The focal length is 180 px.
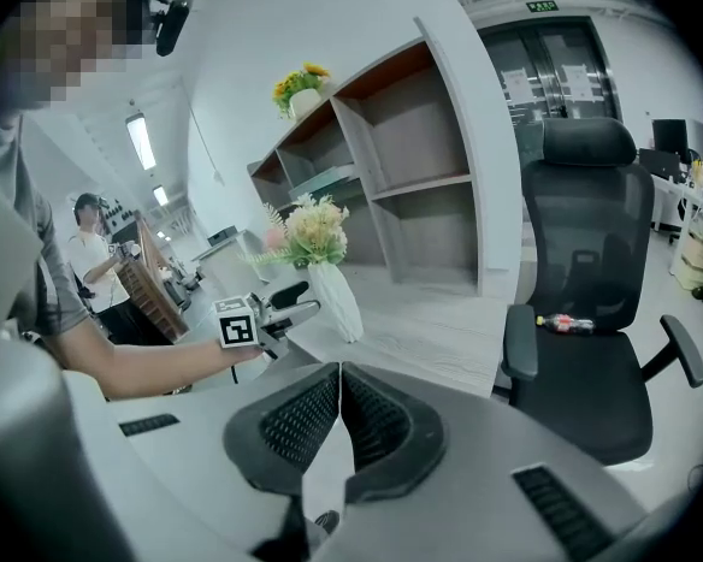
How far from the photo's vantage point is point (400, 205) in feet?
1.62

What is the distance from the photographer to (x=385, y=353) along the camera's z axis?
0.34 meters

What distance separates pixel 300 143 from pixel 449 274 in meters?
0.65

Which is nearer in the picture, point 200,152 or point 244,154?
point 244,154

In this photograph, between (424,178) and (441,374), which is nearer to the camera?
(441,374)

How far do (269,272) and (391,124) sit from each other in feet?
5.35

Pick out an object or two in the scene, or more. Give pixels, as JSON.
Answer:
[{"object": "vase", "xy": [338, 302]}, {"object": "bottle", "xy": [568, 324]}]

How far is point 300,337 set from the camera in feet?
1.52

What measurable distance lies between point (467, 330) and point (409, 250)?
312 millimetres

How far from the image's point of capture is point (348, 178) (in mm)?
418

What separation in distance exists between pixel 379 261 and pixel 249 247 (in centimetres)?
146.7

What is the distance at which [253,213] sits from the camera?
1.16 metres

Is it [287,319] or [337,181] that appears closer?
[287,319]

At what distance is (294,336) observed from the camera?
47.7 centimetres

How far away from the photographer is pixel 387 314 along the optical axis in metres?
0.43

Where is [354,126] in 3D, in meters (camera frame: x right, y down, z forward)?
(0.011, -0.364, 0.353)

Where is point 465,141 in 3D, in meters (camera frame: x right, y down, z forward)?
(0.186, -0.224, 0.224)

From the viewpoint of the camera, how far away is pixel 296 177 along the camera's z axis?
576 mm
